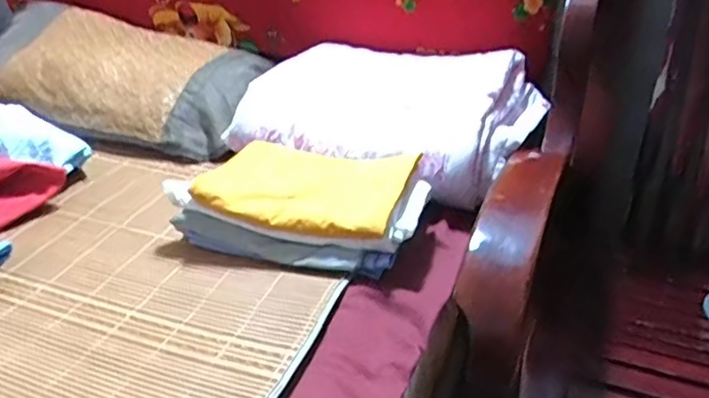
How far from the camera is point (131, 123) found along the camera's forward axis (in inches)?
42.47

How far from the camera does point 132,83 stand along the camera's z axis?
110.6 cm

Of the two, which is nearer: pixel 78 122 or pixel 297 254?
pixel 297 254

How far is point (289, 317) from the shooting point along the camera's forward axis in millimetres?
678

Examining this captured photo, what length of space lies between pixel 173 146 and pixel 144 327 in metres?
0.446

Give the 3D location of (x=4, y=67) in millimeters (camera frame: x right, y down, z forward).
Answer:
(-669, -252, 1177)

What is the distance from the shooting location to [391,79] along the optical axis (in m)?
1.101

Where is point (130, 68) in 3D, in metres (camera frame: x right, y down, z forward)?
(-0.416, -0.241, 1.143)

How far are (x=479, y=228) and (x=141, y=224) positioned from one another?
0.479 m

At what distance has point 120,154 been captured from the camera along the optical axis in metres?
1.062

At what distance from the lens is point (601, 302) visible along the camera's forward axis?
2.951 feet

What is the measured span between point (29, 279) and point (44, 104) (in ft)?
1.561

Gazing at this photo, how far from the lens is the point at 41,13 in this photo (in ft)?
4.445

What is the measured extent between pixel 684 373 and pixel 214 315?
576mm

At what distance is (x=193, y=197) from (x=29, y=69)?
590 millimetres

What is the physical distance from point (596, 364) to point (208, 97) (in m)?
0.753

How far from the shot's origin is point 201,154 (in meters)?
1.053

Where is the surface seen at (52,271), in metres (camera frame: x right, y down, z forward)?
(-0.388, 0.093, 0.792)

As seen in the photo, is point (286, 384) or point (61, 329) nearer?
point (286, 384)

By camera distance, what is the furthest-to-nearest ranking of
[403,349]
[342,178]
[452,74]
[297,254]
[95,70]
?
[95,70] > [452,74] > [342,178] > [297,254] > [403,349]

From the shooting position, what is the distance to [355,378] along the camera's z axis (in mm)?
621

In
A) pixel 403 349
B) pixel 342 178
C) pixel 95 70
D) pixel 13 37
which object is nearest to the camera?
pixel 403 349

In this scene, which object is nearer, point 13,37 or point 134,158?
point 134,158
